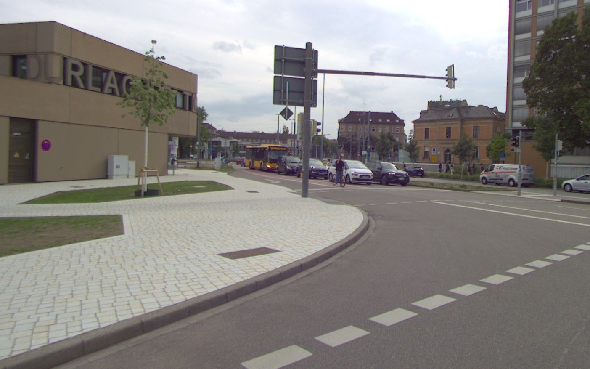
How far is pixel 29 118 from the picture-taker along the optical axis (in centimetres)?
2035

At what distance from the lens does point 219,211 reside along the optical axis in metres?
11.8

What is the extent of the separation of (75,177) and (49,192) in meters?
6.07

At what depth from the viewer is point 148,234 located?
848 cm

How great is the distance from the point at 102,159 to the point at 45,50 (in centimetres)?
606

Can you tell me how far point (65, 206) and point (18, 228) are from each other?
346cm

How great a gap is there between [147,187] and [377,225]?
46.0 feet

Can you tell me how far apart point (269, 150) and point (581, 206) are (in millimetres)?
34764

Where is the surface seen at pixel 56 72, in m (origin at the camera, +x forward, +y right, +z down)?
(21.10, -11.53, -5.27)

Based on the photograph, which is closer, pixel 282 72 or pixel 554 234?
pixel 554 234

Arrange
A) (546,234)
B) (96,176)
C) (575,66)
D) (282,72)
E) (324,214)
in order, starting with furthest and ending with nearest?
(575,66)
(96,176)
(282,72)
(324,214)
(546,234)

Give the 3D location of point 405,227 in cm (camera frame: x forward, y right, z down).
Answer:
(952, 256, 95)

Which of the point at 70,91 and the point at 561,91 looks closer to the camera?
the point at 70,91

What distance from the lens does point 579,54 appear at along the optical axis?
114 feet

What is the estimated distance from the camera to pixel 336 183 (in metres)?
24.3

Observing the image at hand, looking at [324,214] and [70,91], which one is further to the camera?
[70,91]

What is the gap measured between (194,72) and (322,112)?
70.8 ft

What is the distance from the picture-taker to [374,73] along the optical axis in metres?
18.2

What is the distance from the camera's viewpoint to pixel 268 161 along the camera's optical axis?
46762 millimetres

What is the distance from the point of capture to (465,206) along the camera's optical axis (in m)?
13.8

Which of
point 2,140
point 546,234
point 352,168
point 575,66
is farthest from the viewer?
point 575,66

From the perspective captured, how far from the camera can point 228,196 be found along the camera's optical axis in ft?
52.2

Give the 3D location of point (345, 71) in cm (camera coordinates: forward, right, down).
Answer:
(1764, 217, -466)
